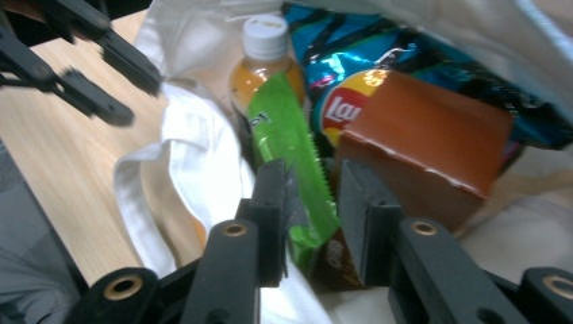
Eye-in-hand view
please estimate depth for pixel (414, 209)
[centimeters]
10.5
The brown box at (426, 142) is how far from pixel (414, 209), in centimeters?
2.8
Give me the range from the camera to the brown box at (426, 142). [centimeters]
11.5
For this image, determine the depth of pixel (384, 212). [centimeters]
7.4
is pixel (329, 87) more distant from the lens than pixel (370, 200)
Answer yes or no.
yes
